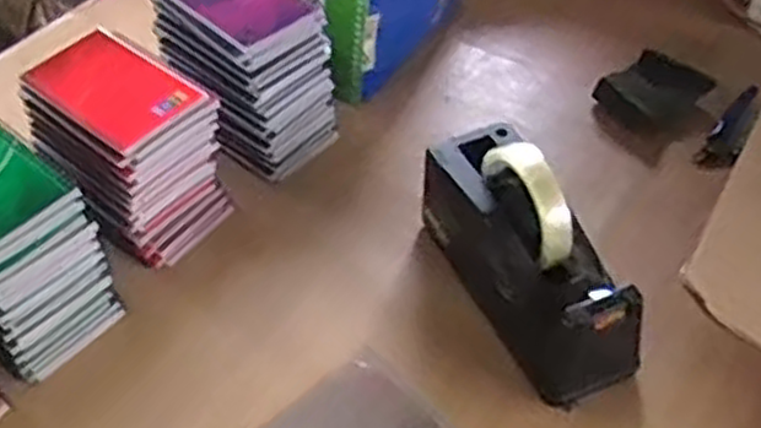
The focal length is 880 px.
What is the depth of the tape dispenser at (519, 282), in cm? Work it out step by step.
Endpoints: (445, 139), (618, 382)
Real size ≈ 22.4 cm
Size in the image = √((618 − 445)² + (382 − 139)²) = 298 px
Depth = focal length × real size ÷ size in the image = 880 × 22.4 ÷ 298 = 66.1 cm
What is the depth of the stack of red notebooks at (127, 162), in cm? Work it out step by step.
Endpoints: (66, 45), (214, 230)
Real size ≈ 19.5 cm
Size in the image = √((214 − 66)² + (230 − 45)²) = 237 px
Depth = focal length × real size ÷ size in the image = 880 × 19.5 ÷ 237 = 72.4 cm
